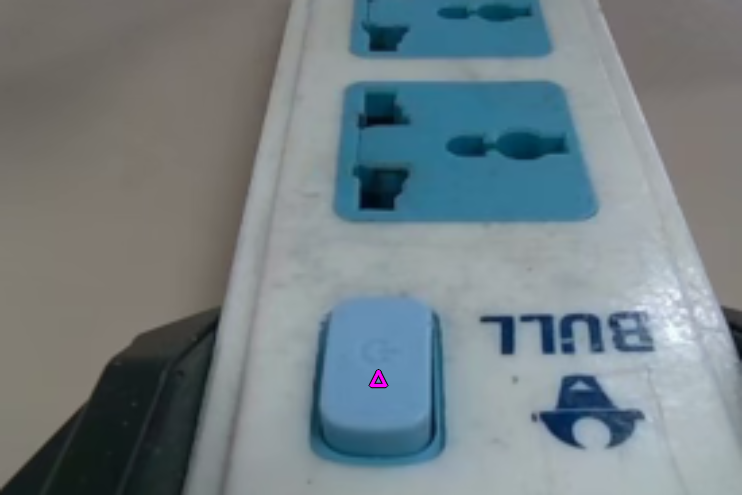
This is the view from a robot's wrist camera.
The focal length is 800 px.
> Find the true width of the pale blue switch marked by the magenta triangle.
approximately 0.012m
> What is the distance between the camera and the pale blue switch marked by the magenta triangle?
approximately 0.076m
